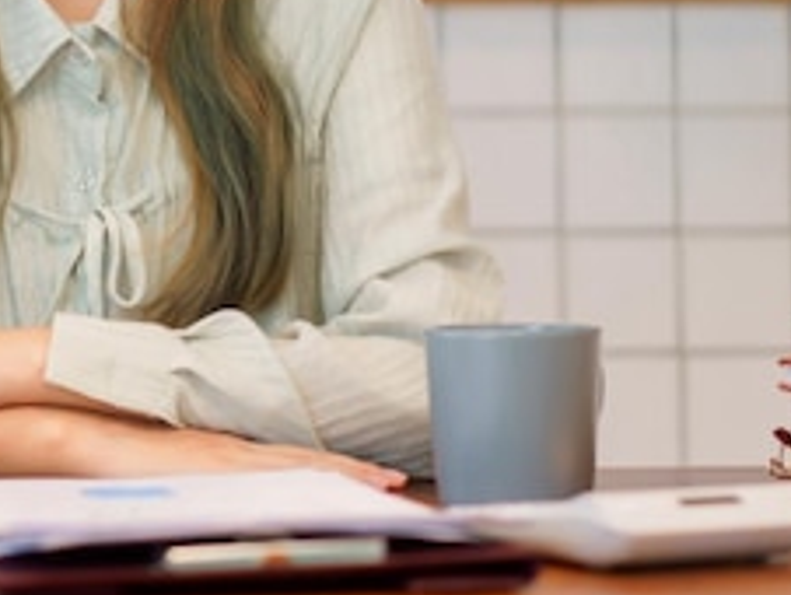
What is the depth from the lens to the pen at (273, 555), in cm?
114.7
